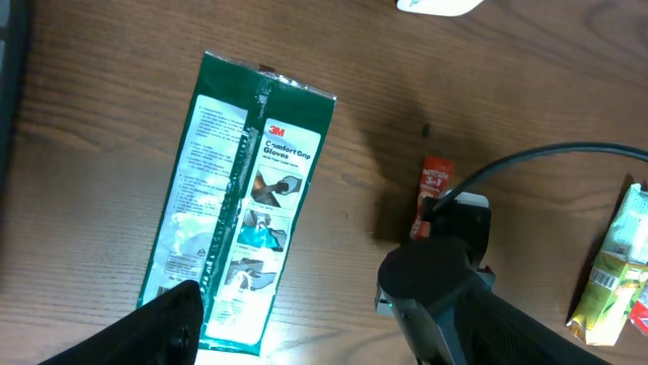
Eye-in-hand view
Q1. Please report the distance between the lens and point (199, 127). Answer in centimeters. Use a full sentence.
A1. The image puts point (199, 127) at a depth of 32.1 cm.

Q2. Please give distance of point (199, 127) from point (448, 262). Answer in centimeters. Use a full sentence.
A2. distance from point (199, 127) to point (448, 262) is roughly 25.3 cm

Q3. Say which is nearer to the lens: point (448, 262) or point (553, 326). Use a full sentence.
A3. Comparing point (448, 262) and point (553, 326), the smaller distance from the camera belongs to point (448, 262).

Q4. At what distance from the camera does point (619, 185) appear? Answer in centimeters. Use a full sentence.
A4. Seen from the camera, point (619, 185) lies at a depth of 48.3 cm.

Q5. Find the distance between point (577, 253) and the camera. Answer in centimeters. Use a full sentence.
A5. The depth of point (577, 253) is 48.5 cm.

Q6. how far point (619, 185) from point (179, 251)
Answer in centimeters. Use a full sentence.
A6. Point (619, 185) and point (179, 251) sit about 60.6 cm from each other.

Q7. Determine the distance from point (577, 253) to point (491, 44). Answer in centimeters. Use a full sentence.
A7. Going straight from point (577, 253) to point (491, 44) covers 33.6 cm.

